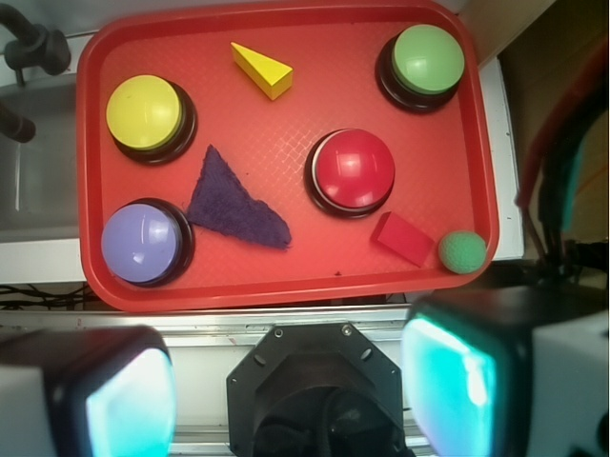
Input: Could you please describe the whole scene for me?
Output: A red tray holds four round push buttons with dark bases, coloured yellow, green, red and bluish purple. Also on the tray are a yellow wedge, a dark purple cloth, a red block and a small green ball. A sink and faucet are partly visible at the left, and a gripper with glowing teal light is at the bottom.
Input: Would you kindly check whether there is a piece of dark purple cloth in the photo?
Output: Yes, there is a piece of dark purple cloth in the photo.
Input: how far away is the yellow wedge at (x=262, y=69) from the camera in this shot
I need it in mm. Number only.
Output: 289
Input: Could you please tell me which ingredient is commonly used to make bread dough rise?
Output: Yeast
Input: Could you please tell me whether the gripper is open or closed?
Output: The gripper is open.
